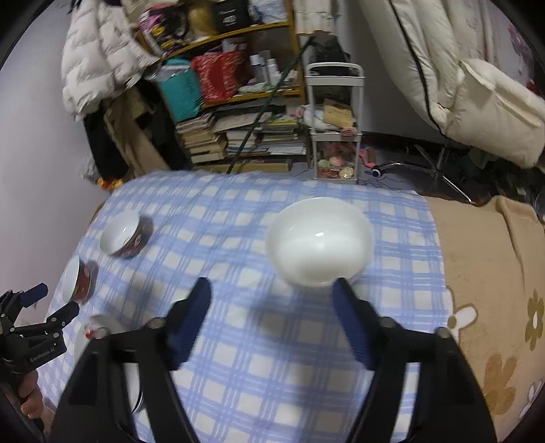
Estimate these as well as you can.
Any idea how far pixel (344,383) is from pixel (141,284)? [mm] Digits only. 350
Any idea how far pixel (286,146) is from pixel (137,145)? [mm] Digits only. 833
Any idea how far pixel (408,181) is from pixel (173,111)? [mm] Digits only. 1254
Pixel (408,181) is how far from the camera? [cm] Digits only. 91.0
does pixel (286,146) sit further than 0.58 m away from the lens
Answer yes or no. Yes.
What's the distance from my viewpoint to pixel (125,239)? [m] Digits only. 0.385
